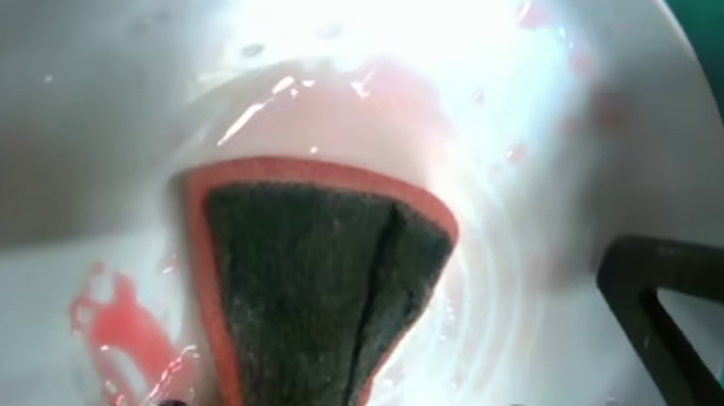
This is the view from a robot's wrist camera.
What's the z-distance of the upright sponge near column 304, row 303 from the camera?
approx. 12.5 centimetres
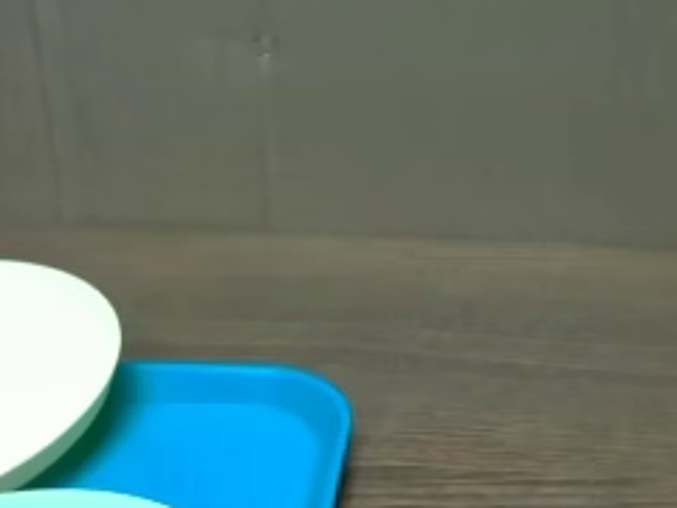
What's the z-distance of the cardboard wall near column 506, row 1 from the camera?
approx. 56.3 centimetres
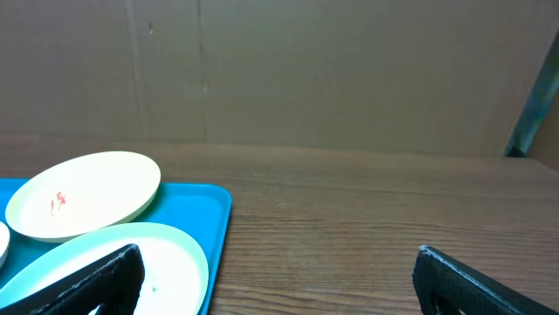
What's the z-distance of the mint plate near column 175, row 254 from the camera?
approx. 32.4 centimetres
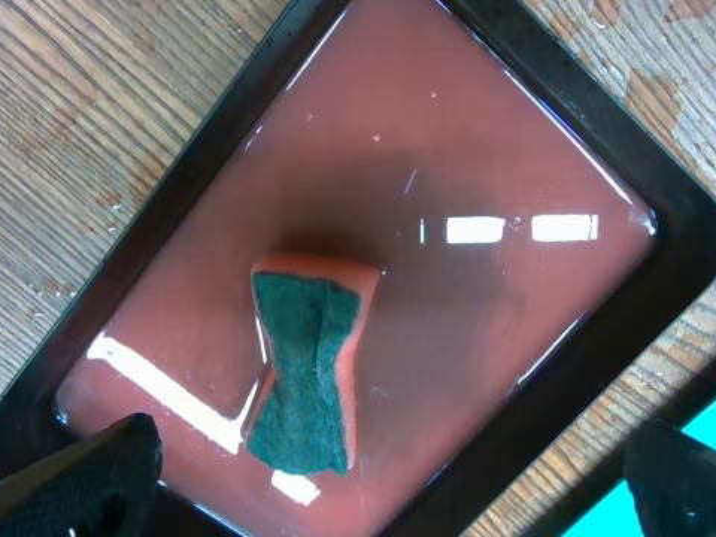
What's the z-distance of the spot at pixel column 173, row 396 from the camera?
approx. 23.7 centimetres
